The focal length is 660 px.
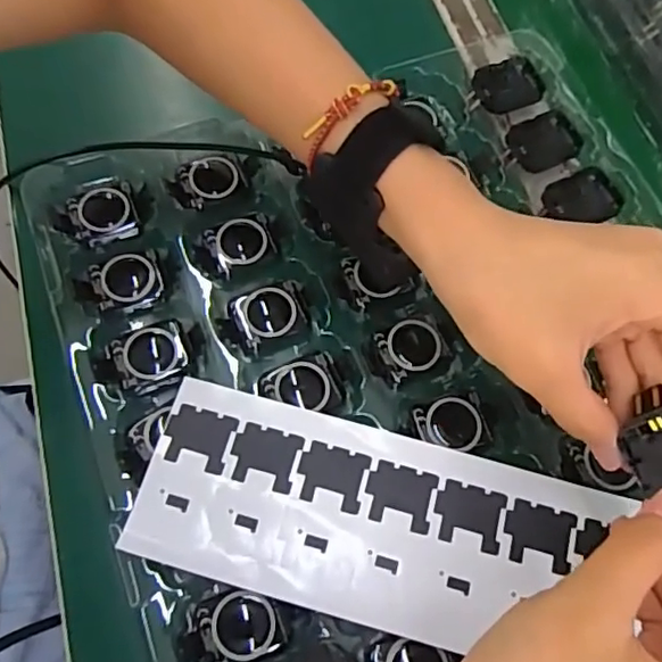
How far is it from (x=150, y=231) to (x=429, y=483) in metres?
0.198

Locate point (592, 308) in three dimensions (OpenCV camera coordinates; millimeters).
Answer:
(89, -8, 223)

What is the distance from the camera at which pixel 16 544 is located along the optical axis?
0.388 meters

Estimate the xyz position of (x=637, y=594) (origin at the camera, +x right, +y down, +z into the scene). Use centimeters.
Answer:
(9.5, 8.1, 20.3)

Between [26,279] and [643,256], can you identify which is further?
[26,279]

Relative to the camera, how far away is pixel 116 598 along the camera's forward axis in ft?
0.940

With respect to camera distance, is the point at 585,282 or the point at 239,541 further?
the point at 239,541

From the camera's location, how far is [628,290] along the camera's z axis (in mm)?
216

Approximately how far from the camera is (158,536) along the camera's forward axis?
0.294 meters

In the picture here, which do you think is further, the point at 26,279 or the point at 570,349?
the point at 26,279

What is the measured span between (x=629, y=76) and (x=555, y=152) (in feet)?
0.331

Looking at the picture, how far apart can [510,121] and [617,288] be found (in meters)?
0.226

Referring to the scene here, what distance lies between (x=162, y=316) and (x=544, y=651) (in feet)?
0.789

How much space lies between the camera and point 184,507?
0.301 meters

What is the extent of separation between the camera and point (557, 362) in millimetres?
235

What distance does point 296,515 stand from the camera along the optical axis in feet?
0.992

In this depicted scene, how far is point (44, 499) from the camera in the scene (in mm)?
408

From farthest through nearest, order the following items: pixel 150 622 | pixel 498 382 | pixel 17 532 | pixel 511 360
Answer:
pixel 17 532
pixel 498 382
pixel 150 622
pixel 511 360

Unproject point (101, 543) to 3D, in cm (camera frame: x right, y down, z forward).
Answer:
(-10.1, 9.4, 29.1)

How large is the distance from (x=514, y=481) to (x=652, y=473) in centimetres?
7.8

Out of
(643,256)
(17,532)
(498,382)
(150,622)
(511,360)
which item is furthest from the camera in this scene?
(17,532)

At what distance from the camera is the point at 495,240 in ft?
0.784

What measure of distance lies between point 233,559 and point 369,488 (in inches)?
2.71
